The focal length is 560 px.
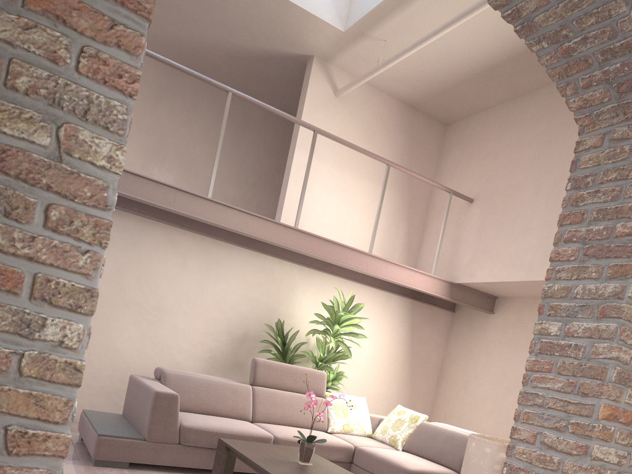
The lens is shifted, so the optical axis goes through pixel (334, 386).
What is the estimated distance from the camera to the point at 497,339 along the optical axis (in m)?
6.64

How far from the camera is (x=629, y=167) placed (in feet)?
7.06

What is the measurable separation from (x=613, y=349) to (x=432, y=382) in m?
5.28

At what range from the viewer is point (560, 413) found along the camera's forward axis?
225 cm

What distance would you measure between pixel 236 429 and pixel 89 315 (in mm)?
3223

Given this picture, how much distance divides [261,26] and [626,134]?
4.83 metres

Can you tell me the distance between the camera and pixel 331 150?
6.30 metres

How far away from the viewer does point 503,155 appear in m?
6.07

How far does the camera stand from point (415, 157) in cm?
687

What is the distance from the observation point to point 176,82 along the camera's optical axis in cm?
700

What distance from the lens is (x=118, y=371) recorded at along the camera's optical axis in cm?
541

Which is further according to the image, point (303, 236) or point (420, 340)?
point (420, 340)

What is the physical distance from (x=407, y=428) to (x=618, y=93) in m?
3.48

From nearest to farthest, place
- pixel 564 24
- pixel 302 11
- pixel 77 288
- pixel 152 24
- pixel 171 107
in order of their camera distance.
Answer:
pixel 77 288 → pixel 564 24 → pixel 302 11 → pixel 152 24 → pixel 171 107

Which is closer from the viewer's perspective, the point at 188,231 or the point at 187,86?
the point at 188,231

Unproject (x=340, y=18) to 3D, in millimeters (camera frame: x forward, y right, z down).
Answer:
(5478, 59, -3606)

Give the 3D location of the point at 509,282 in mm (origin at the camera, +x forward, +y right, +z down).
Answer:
(5757, 1796, -1071)

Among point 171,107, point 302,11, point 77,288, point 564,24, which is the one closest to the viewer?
point 77,288

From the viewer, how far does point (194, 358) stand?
227 inches

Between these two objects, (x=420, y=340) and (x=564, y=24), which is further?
(x=420, y=340)

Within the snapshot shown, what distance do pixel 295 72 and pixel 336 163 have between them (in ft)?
3.99

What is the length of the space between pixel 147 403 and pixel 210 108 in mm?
4876

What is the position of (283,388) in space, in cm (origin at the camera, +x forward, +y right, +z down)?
(526, -48, 2)
